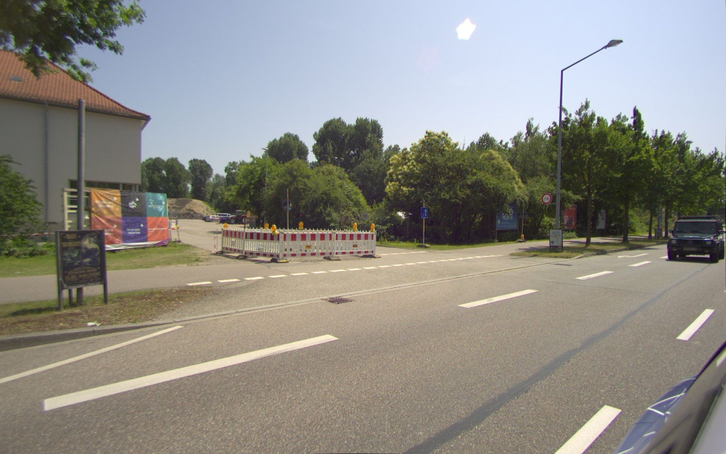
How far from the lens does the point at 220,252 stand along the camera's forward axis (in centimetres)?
1619

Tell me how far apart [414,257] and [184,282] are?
9770 mm

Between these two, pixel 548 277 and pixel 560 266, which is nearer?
pixel 548 277

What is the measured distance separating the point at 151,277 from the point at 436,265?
893 cm

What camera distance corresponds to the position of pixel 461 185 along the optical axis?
1070 inches

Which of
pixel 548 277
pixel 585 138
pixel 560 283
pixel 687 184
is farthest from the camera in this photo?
pixel 687 184

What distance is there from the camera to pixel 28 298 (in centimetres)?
698

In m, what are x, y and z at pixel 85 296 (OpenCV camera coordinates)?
(-5.24, 1.36, 7.20)

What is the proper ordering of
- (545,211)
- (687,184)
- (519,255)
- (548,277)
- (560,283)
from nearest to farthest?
(560,283) → (548,277) → (519,255) → (545,211) → (687,184)

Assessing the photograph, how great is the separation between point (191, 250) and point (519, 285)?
48.4ft

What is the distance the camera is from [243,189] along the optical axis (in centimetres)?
3944

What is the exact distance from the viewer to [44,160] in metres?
23.4

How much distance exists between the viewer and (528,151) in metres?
48.1

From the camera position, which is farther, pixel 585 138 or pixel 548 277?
pixel 585 138

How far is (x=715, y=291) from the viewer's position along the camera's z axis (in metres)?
8.75

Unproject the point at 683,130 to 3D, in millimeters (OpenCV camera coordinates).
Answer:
(38006, -10348, 43839)

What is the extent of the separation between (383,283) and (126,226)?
13.2 meters

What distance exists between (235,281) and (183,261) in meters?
4.97

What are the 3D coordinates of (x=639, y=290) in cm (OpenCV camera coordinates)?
(655, 151, 872)

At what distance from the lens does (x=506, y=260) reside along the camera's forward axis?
15.5m

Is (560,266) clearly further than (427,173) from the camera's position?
No

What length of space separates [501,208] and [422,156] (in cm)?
796

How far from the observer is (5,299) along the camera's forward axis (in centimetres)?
687
